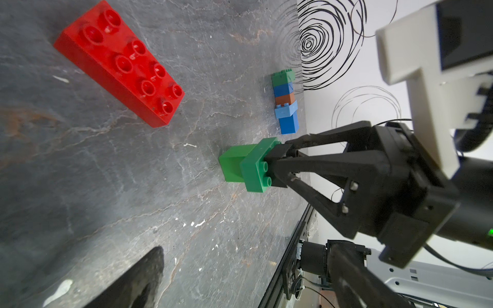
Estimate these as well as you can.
The green square brick at column 252, row 165: offset from the fingertips, in the hand frame (millimeters)? Format: JSON Use signs: + is right and up and forward.
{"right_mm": 7, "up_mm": 7, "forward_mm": 79}
